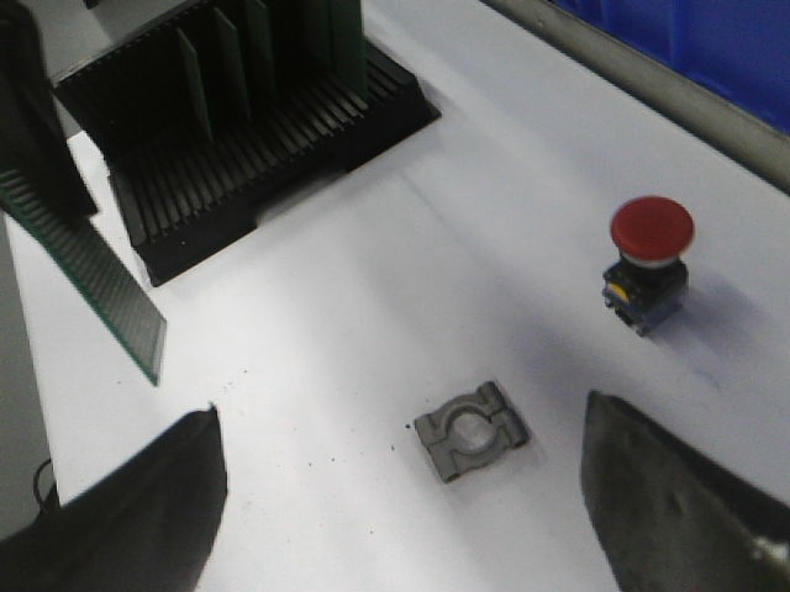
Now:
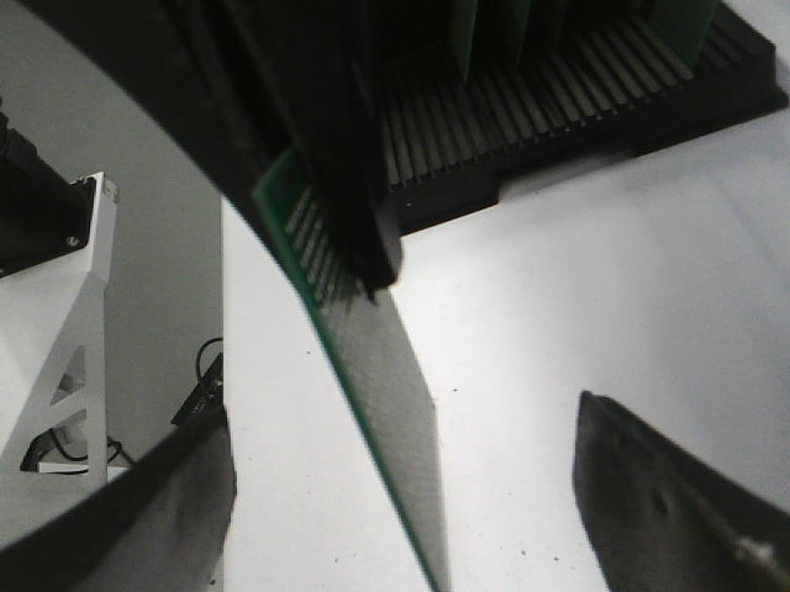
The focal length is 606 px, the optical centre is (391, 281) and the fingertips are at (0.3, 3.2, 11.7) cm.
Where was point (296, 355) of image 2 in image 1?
[108, 386]
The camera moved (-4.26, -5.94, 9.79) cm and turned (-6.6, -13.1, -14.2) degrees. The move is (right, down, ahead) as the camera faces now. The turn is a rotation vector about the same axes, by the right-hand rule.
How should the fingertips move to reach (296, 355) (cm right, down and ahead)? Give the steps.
Match in image 1: (108, 386)
Lens distortion: small
Corrected for the turn = (108, 386) rotated by (6.6, 13.1, 14.2) degrees = (256, 260)
Parallax in y = 260 − 355 = -95 px
Pixels from centre = 260 − 281 = -21 px
Depth = (focal length × move down − pixels from centre × move ahead) / parallax = (606 × (-5.94) − (-21) × 9.79) / (-95) = (-3599.64 − (-205.59)) / (-95) = -3394.05 / (-95) = 35.7 cm
Right of the camera = (x − centre x) × depth / focal length = (296 − 391) × 35.7 / 606 = -5.6 cm
Down from the camera = (y − centre y) × depth / focal length = (355 − 281) × 35.7 / 606 = 4.4 cm
Offset = (right, down, depth) − fingertips = (-5.6, 4.4, 35.7) − (0.3, 3.2, 11.7) = (-5.9, 1.2, 24.0) cm
If I closed now, would that point be between the fingertips? no
